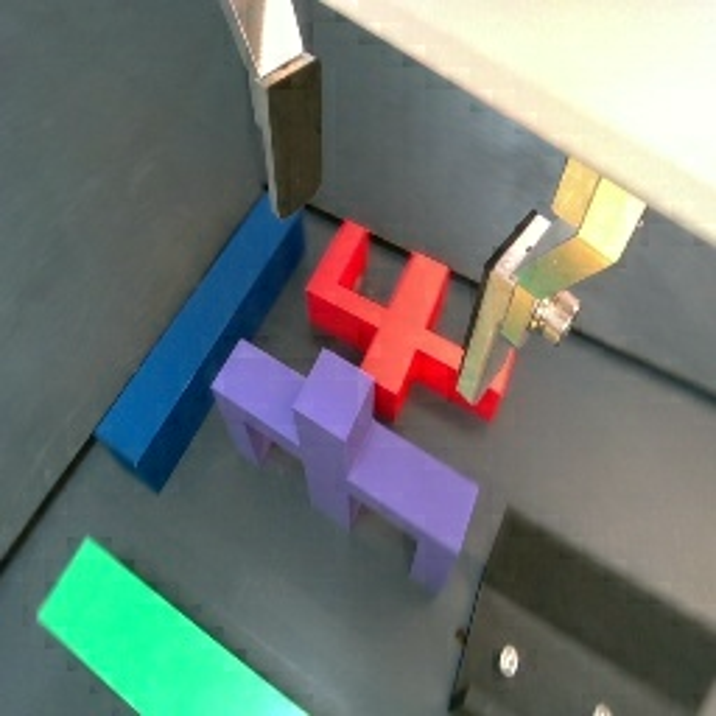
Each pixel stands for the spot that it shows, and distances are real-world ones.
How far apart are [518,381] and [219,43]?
34.6cm

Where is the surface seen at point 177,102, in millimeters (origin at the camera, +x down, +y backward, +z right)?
(-165, -370, -146)

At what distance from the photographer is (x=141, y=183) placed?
346 mm

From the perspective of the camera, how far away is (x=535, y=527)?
0.249 meters

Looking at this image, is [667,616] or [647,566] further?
[647,566]

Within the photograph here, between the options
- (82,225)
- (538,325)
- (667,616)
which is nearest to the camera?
(538,325)

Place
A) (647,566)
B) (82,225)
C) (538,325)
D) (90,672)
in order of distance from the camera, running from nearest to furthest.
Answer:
1. (538,325)
2. (90,672)
3. (647,566)
4. (82,225)

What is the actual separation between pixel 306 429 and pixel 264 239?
0.173 metres

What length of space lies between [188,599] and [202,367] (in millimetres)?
113

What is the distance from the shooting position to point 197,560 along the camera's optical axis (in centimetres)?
28.1

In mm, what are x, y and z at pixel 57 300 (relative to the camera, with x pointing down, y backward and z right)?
(-32, -302, -204)

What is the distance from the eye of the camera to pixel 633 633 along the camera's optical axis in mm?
238

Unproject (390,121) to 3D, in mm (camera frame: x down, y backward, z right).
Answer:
(-156, -379, 35)

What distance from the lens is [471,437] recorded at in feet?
1.035

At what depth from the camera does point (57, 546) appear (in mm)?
286

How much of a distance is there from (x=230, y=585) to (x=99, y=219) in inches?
8.74

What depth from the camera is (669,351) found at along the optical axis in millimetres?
326

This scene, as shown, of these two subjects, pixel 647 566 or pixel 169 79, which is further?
pixel 169 79

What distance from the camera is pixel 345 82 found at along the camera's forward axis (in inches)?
15.26

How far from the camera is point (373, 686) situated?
24.9 cm

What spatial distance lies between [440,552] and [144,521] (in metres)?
0.197

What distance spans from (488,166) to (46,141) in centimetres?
32.8
